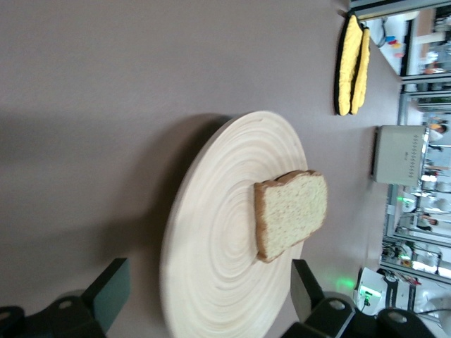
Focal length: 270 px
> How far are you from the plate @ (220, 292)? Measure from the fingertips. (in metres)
0.181
